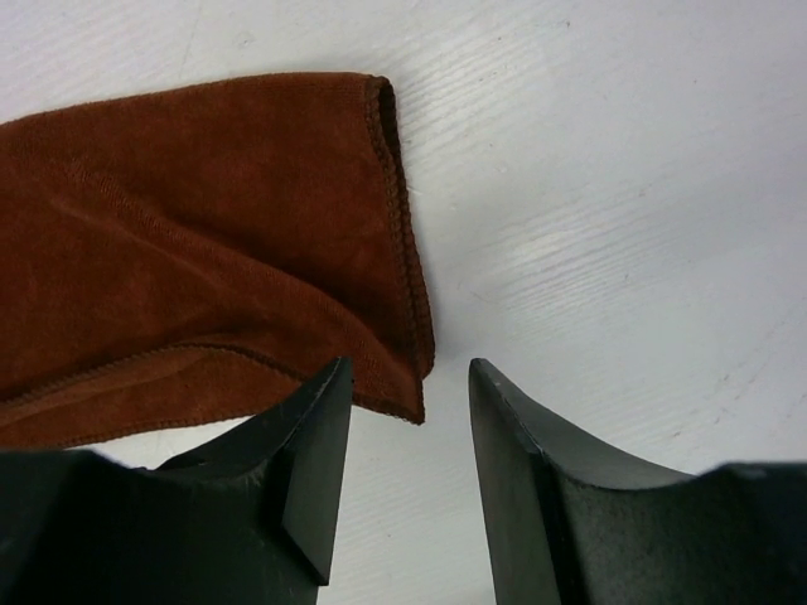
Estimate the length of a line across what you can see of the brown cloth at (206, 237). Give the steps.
True span ≈ 14.9 cm
Edge pixels: (196, 86), (218, 418)
Span in the image = sqrt((218 - 196)^2 + (418 - 86)^2) = 333 px
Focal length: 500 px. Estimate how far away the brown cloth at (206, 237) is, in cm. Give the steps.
Depth = focal length * true span / span in the image = 500 * 14.9 / 333 = 22.4 cm
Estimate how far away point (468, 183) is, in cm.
20.4
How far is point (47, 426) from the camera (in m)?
0.247
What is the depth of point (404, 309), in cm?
21.6
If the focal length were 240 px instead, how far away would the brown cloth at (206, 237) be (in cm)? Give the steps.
Depth = focal length * true span / span in the image = 240 * 14.9 / 333 = 10.7 cm
